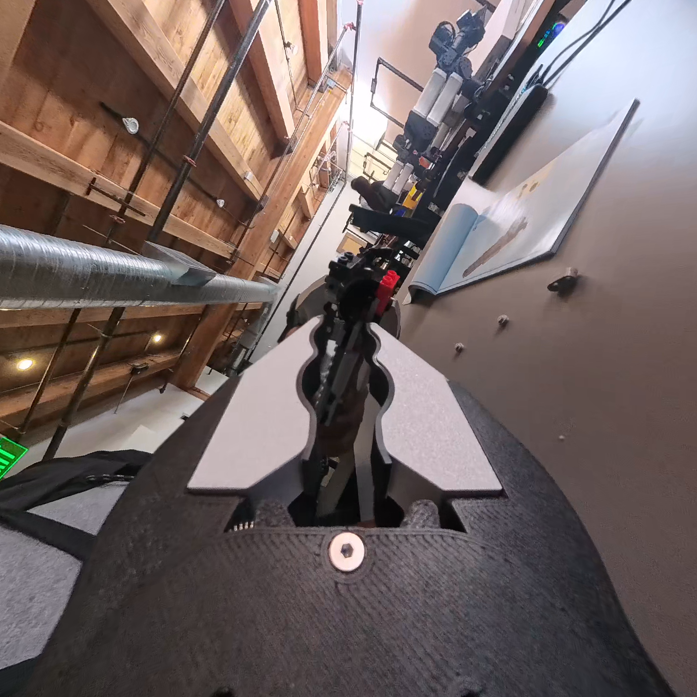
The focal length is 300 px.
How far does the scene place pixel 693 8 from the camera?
0.20 metres

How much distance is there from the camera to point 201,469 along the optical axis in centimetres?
6.7

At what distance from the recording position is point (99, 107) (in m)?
2.49

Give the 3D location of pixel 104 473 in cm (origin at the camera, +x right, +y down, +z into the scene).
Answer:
(-25.9, 13.3, 31.5)

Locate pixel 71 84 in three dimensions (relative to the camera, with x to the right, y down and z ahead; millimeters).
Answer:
(-2075, -1983, 2224)

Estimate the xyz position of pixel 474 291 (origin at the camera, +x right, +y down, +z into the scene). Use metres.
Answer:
(0.127, -0.057, 0.295)

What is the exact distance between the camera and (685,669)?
0.232 feet

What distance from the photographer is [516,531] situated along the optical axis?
58 millimetres

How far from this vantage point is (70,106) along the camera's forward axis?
2.31 metres

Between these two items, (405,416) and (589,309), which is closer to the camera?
(405,416)

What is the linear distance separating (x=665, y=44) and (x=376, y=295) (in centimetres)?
29.4

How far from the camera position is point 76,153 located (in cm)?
251.6

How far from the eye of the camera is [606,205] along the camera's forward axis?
18.2 cm

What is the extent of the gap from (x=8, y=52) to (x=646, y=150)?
2436 mm

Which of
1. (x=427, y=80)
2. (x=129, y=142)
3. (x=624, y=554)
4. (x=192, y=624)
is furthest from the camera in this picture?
(x=427, y=80)

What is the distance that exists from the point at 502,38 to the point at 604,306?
1593 mm

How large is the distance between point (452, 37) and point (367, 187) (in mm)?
1365

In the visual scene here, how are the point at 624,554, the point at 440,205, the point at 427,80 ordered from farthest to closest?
the point at 427,80 → the point at 440,205 → the point at 624,554

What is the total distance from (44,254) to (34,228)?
52.01 inches

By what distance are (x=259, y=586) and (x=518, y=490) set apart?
55 millimetres

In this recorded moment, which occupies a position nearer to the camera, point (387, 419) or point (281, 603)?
point (281, 603)

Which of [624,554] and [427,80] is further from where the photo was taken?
[427,80]

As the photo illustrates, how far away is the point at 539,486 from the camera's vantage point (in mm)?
66
